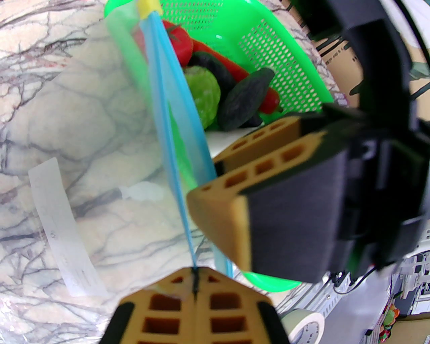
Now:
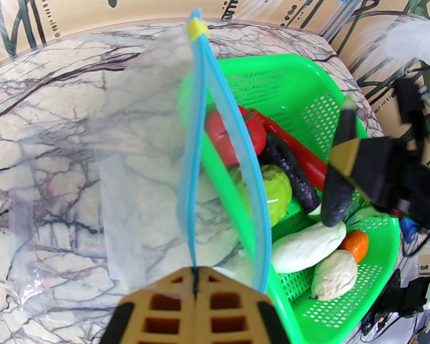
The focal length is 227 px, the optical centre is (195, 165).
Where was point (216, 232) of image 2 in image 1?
[144, 144]
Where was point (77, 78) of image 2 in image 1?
[25, 20]
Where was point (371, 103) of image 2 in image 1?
[321, 55]
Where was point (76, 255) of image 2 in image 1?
[5, 175]
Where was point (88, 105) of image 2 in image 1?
[31, 39]
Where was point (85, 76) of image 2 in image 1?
[33, 17]
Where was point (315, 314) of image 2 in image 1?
hidden
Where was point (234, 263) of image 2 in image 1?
[166, 177]
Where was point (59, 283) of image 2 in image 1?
out of view
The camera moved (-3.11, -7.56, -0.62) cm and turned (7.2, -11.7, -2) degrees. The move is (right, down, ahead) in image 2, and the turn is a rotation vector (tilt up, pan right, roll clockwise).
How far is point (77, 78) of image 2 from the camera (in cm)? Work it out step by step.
Same point in image 1: (25, 20)
Lens distortion: too large to triangulate
Depth by eye ≈ 29.2 cm
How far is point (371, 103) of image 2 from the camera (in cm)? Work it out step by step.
Same point in image 1: (321, 55)
Lens distortion: too large to triangulate
Depth by eye ≈ 52.1 cm
